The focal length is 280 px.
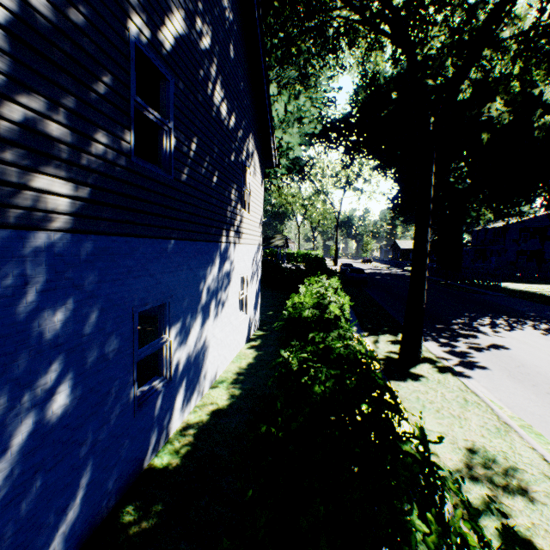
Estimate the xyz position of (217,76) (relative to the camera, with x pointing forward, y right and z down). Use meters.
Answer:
(6.15, -1.28, -4.43)

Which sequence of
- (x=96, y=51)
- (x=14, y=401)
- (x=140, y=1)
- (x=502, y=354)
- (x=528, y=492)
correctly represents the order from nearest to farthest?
(x=14, y=401), (x=96, y=51), (x=140, y=1), (x=528, y=492), (x=502, y=354)

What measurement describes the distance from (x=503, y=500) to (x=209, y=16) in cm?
961

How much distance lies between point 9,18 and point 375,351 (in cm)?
1008

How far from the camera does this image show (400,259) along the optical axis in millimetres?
71000

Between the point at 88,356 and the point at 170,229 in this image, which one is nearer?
the point at 88,356

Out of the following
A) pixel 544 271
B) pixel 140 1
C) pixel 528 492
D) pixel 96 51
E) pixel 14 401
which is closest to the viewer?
pixel 14 401

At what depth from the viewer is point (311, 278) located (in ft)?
32.6

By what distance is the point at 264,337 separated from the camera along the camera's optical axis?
1057cm

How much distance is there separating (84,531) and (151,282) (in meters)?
3.00

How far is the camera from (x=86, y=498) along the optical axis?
3135 mm

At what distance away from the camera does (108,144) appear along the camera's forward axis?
10.4 feet

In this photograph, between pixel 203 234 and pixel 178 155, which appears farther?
pixel 203 234

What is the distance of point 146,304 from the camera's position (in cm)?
402

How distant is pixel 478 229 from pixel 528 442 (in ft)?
179

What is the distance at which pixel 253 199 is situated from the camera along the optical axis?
32.5ft

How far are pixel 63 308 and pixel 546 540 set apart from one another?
6048mm

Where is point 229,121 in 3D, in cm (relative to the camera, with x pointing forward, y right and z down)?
(699, -117, -390)

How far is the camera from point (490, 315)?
51.8 feet

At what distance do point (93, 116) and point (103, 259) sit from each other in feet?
5.07

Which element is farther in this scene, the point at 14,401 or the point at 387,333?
the point at 387,333

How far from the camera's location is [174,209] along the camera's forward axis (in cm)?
467

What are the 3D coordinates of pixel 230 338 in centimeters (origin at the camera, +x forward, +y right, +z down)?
(809, -130, 186)
